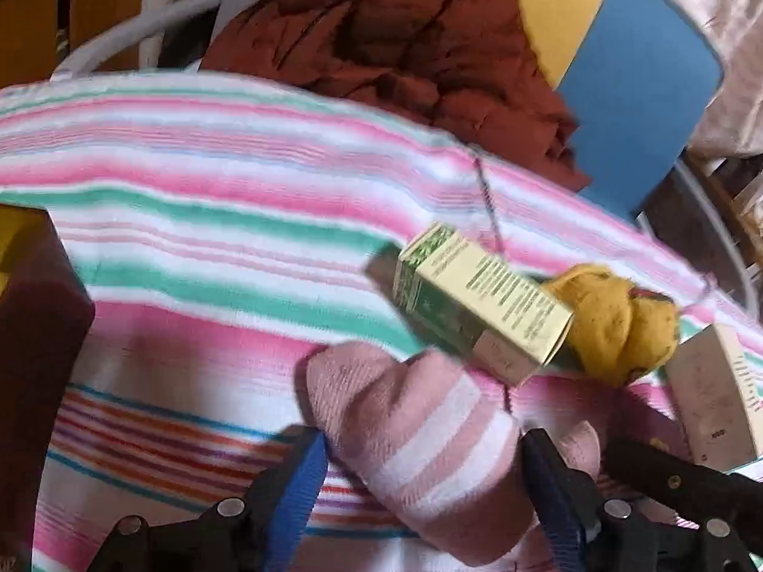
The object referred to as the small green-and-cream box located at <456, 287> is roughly 7.2 centimetres long.
